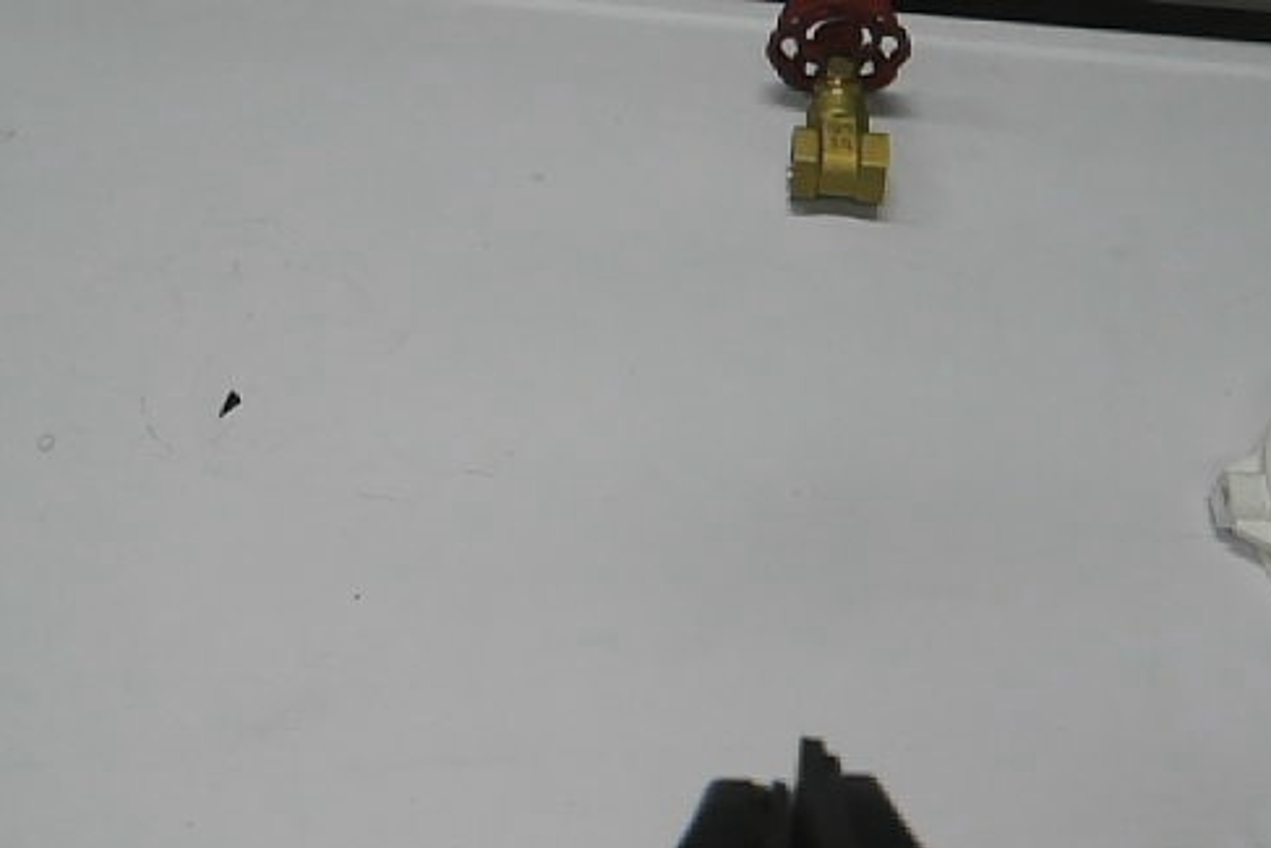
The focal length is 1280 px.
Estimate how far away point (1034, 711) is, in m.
0.359
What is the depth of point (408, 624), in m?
0.355
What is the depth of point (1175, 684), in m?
0.368
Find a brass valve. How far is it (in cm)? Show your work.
Location: (841, 157)
Edge pixels: (794, 131), (872, 131)
Size in the image = 872 - 794 = 78 px
Actual size: about 2.8 cm
Depth = focal length * actual size / size in the image = 1280 * 2.8 / 78 = 45.9 cm
